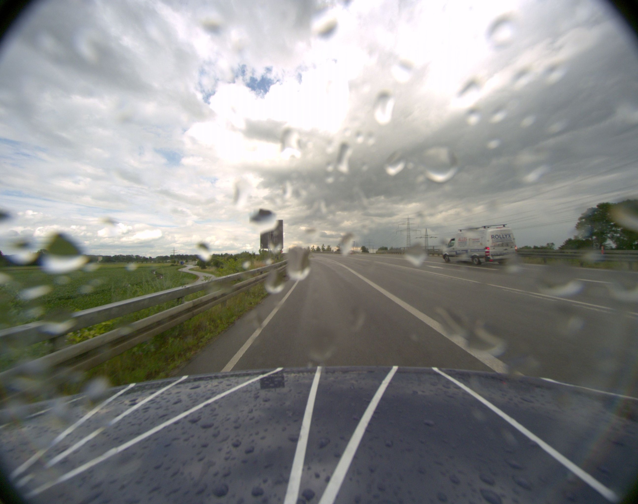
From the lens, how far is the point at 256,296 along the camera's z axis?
325 inches

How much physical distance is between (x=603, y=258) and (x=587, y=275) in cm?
300

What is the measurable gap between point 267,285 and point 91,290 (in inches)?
2007

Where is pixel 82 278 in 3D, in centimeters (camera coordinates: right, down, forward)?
(-7620, 755, 7166)

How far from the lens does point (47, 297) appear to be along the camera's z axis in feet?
114

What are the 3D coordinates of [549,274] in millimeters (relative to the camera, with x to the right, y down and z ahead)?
(11211, 951, 10977)

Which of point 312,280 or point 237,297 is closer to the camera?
point 237,297

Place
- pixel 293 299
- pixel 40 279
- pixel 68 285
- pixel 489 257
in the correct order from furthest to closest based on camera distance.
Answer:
pixel 40 279, pixel 68 285, pixel 489 257, pixel 293 299

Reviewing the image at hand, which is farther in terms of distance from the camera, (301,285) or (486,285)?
(301,285)

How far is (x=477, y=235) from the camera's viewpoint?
1563 cm

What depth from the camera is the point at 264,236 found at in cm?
1938

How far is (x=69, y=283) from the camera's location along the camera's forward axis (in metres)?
57.2

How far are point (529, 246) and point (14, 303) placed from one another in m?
24.3

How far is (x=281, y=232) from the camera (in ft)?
63.6

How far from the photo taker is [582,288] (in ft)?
25.1

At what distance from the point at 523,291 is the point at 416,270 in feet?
26.5

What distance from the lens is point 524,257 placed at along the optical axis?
1289 centimetres

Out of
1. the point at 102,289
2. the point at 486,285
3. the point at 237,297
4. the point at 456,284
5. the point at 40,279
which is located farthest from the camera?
the point at 40,279

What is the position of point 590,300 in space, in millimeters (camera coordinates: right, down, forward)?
(7374, 1260, 6108)

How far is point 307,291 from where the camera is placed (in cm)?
949

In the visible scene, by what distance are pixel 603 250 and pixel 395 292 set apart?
40.4ft

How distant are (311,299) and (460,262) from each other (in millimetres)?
14752
